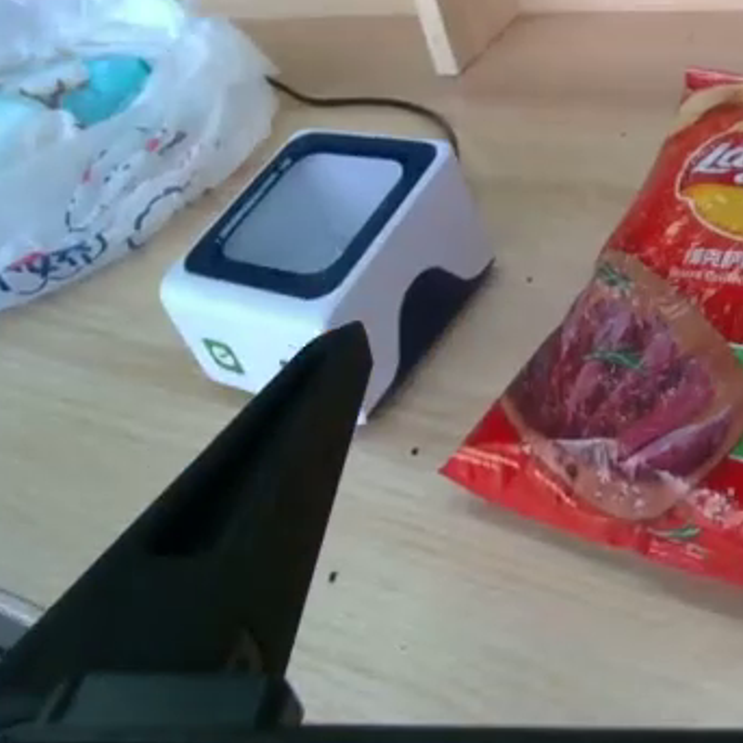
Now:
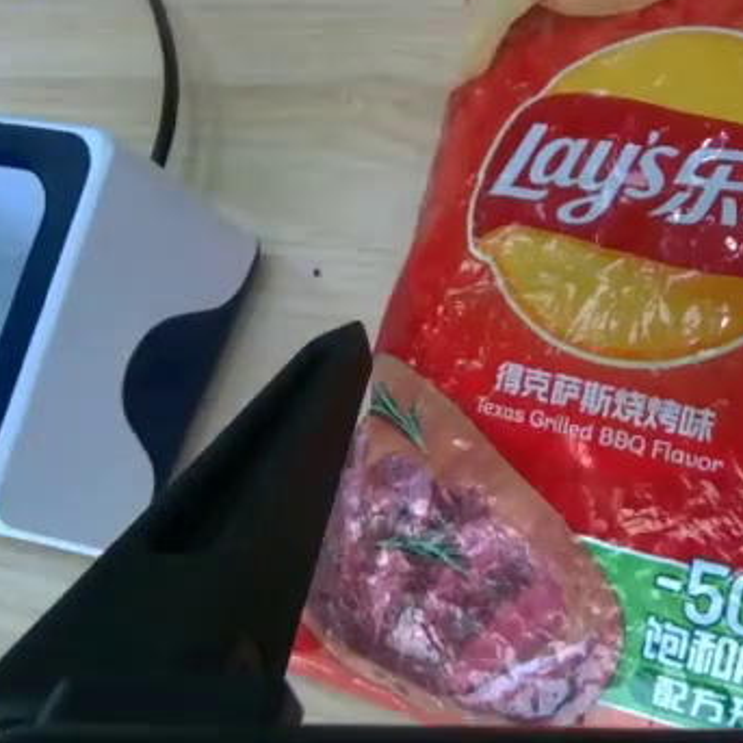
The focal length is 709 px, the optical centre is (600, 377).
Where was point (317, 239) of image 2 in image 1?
[533, 260]
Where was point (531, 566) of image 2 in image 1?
[691, 364]
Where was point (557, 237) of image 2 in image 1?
[733, 188]
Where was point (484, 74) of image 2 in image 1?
[690, 127]
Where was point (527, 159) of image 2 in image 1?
[717, 156]
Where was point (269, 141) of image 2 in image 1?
[509, 210]
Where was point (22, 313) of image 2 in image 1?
[375, 223]
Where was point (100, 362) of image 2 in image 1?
[401, 271]
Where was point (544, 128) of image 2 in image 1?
[728, 144]
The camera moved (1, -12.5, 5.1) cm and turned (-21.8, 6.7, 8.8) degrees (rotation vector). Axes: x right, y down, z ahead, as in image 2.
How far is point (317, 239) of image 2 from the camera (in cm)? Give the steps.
Match in image 1: (533, 260)
Lens distortion: small
Without the rotation = (533, 260) rotated by (21.8, -6.7, -8.8) degrees = (387, -35)
Disparity in y = -35 - 239 = -274 px
Pixels from centre = -35 - 377 = -412 px
Depth = (focal length * move down - pixels from centre * move ahead) / disparity = (709 * (-12.5) - (-412) * 5.1) / (-274) = (-8862.5 - (-2101.2)) / (-274) = -6761.3 / (-274) = 24.7 cm
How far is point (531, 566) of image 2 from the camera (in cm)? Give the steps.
Match in image 1: (691, 364)
Lens distortion: small
Without the rotation = (691, 364) rotated by (21.8, -6.7, -8.8) degrees = (586, 72)
Disparity in y = 72 - 566 = -494 px
Pixels from centre = 72 - 377 = -305 px
Depth = (focal length * move down - pixels from centre * move ahead) / disparity = (709 * (-12.5) - (-305) * 5.1) / (-494) = (-8862.5 - (-1555.5)) / (-494) = -7307 / (-494) = 14.8 cm
